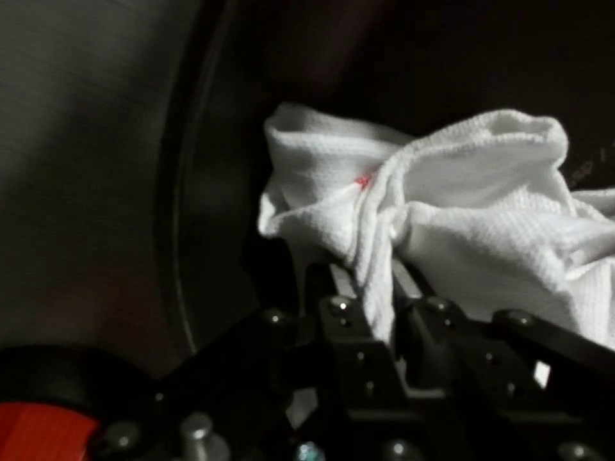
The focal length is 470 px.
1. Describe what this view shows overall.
A black mechanical gripper reaches in from the bottom of the view, up against a crumpled white cloth with a small red mark on it. The cloth lies on a dark surface with a curved edge to its left. Part of a bright red object shows in the bottom left corner.
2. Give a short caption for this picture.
Black gripper pinching a white cloth
3. How far would I have to move to get from the white cloth at pixel (477, 237) to the spot at pixel (32, 286) in a straight line? (Unit: inches)
7.3 inches.
4. Does the white cloth at pixel (477, 237) or the spot at pixel (387, 354) sit farther from the camera?
The white cloth at pixel (477, 237).
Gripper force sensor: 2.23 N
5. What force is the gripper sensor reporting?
The gripper force sensor reads 2.23 N.
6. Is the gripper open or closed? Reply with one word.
Closed
